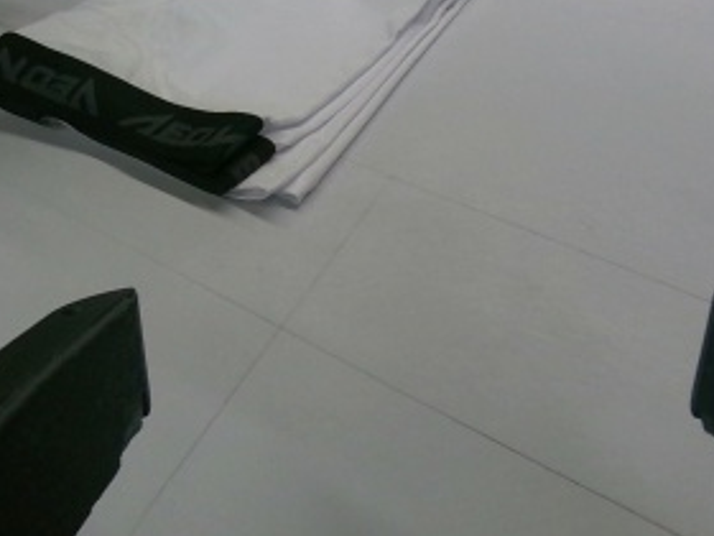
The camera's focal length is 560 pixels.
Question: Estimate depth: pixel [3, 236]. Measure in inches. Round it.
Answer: roughly 10 inches

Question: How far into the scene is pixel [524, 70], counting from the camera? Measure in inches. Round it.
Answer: roughly 12 inches

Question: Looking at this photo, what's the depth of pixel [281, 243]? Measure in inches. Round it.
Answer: roughly 10 inches

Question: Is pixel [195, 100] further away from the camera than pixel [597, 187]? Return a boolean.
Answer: true

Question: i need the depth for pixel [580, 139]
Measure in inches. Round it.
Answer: roughly 11 inches

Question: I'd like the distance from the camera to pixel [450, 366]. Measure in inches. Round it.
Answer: roughly 8 inches

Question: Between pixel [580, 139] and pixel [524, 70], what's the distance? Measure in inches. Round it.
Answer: roughly 2 inches

